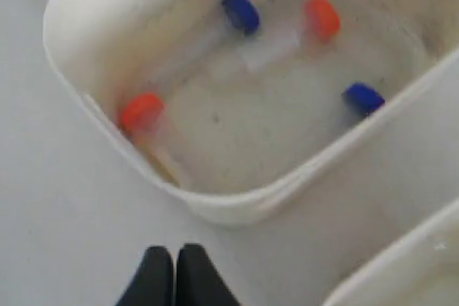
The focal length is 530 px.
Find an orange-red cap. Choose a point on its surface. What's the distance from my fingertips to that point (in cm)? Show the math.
Where the fingertips would meet: pixel (175, 282), depth ≈ 12.0 cm
Orange-red cap: pixel (323, 16), depth ≈ 43.0 cm
Forward = object depth − fingertip depth = 43.0 − 12.0 = 31.0 cm
Right of the fingertips ≈ 11.9 cm
Down from the fingertips ≈ -13.4 cm
Total distance = √(forward² + right² + down²) = √(31.0² + 11.9² + (-13.4)²) = 35.8 cm
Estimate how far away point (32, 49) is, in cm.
46.9
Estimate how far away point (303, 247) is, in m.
0.38
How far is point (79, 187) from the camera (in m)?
0.41
